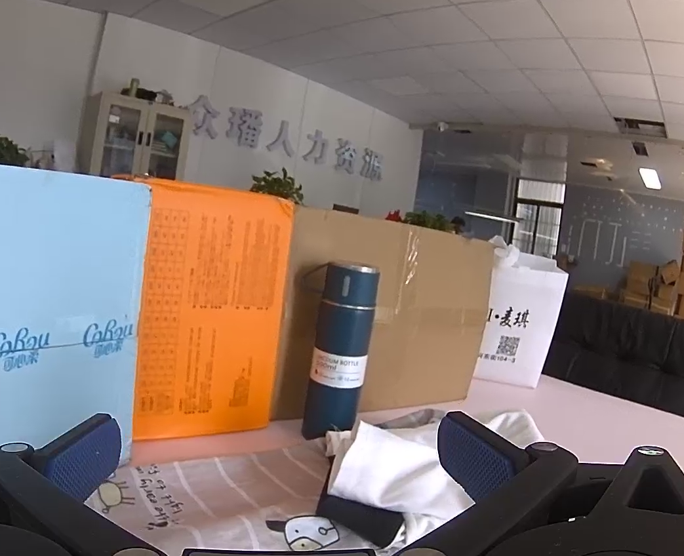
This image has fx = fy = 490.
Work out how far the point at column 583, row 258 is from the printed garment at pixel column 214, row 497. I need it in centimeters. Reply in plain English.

Around 691 centimeters.

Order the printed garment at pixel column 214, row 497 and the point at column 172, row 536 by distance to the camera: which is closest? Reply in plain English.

The nearer one is the point at column 172, row 536.

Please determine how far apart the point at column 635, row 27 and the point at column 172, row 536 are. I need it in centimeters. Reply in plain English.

~355 centimeters

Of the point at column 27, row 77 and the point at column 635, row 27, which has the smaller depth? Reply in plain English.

The point at column 635, row 27 is closer to the camera.

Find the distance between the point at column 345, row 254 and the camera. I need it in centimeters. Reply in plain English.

It's 65 centimeters away.

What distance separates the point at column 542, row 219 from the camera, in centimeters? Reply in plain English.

Close to 641 centimeters.

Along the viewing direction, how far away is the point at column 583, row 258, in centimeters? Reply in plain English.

The point at column 583, row 258 sits about 633 centimeters away.

